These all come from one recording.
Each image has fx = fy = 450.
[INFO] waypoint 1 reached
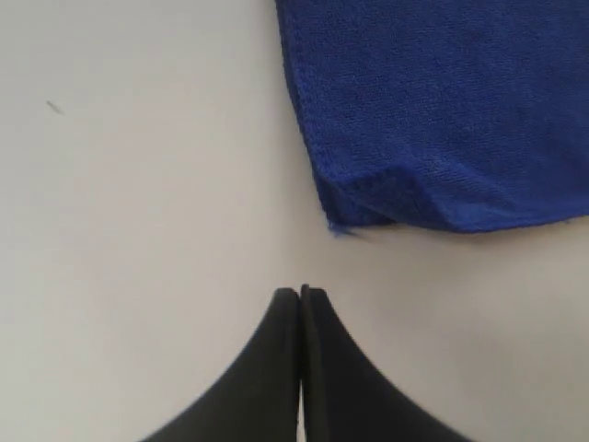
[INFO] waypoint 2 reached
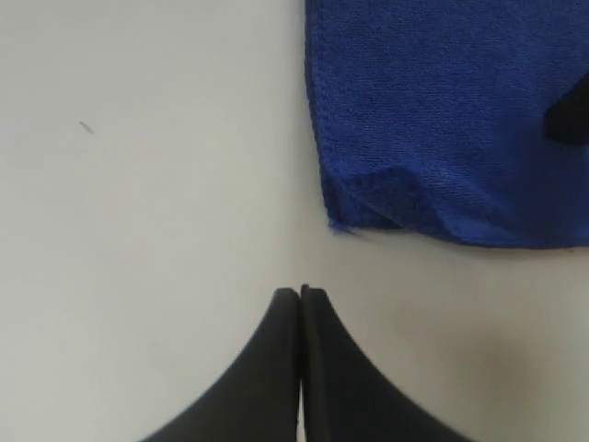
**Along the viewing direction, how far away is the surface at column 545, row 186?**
About 20.4 cm.

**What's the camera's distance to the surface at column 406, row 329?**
About 19.4 cm.

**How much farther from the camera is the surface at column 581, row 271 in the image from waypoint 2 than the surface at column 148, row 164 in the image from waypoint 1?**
3.0 cm.

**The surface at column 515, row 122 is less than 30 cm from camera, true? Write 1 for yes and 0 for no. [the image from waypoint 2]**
1

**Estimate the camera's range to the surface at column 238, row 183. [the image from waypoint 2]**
About 19.2 cm.

